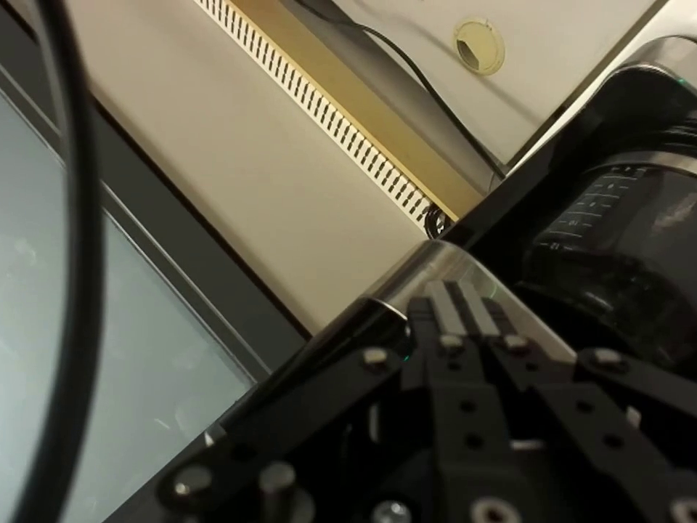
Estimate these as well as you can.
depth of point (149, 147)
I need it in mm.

645

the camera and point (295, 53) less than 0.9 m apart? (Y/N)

Y

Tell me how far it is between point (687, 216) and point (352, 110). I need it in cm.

44.5

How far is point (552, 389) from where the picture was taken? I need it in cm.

10.3

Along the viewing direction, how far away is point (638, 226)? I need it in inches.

11.2

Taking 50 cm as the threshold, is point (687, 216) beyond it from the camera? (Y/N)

N

